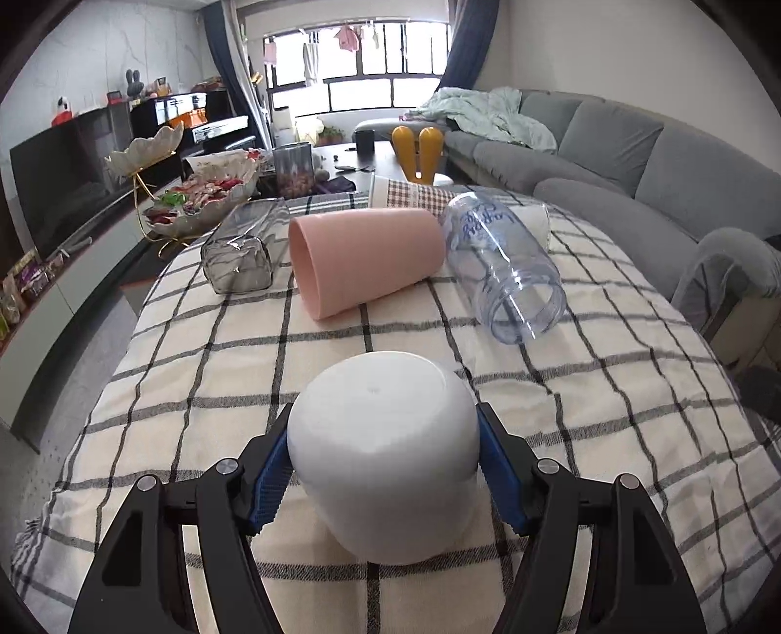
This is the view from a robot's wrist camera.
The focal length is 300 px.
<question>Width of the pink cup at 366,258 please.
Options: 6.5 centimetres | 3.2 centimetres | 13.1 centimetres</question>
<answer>6.5 centimetres</answer>
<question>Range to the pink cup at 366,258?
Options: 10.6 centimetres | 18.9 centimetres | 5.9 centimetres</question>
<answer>18.9 centimetres</answer>
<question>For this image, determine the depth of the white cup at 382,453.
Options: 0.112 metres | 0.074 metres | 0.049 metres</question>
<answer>0.074 metres</answer>
